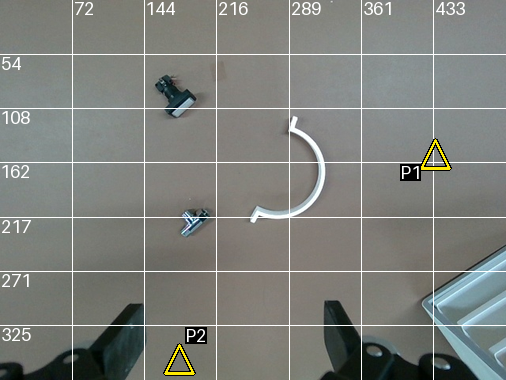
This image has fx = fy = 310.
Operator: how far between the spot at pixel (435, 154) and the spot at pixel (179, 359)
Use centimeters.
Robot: It's about 62 cm.
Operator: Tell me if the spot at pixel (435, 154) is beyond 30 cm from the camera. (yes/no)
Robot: Yes
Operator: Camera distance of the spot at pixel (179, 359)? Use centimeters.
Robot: Approximately 60 cm.
